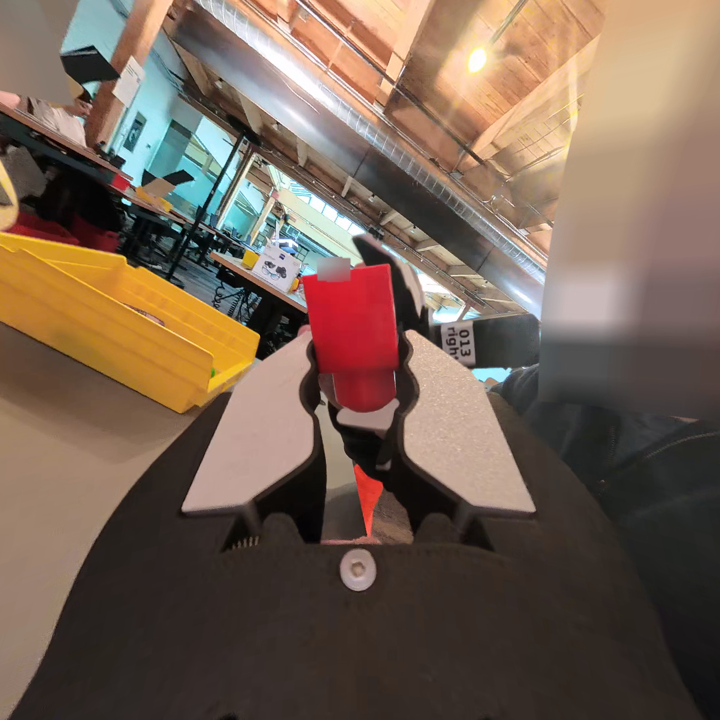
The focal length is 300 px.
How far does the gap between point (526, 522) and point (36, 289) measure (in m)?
0.531

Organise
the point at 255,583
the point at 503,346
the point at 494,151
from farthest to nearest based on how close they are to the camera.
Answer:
1. the point at 494,151
2. the point at 503,346
3. the point at 255,583

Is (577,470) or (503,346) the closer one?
(503,346)

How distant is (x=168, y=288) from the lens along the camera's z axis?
1.838 ft

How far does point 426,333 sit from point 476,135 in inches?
175.46

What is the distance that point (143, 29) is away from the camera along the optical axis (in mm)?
3138

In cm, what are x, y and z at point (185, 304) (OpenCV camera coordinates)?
(-32.7, -10.4, 56.7)

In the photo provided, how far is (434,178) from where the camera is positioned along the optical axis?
3.606m

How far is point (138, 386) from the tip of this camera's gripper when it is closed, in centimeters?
38.9

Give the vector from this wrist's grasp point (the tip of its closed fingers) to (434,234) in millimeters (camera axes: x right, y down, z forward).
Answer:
(1073, -1802, 4235)

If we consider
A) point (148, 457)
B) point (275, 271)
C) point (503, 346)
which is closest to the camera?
point (503, 346)

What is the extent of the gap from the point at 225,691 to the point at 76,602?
3.1 cm

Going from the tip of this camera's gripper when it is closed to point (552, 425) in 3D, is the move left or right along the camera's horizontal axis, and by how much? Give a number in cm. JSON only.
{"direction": "right", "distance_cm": 23.8}

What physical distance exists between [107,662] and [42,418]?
0.370 metres

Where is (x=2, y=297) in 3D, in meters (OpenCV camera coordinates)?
(-0.432, -0.076, 0.365)

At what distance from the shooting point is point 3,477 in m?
0.229

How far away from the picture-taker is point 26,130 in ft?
5.355

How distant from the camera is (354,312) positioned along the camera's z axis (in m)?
0.108

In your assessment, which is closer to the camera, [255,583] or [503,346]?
[255,583]

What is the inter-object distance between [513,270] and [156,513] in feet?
17.398

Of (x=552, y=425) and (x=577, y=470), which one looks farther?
(x=552, y=425)

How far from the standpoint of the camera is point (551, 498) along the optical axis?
2.49 inches

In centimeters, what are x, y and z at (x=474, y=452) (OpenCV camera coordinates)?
(2.8, 2.2, 7.3)

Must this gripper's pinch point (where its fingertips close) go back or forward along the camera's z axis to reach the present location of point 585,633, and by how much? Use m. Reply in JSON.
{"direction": "back", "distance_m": 0.100}

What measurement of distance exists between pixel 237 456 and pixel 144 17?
516.5 cm

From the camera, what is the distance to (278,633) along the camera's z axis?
42 mm

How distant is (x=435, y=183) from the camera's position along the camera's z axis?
143.58 inches
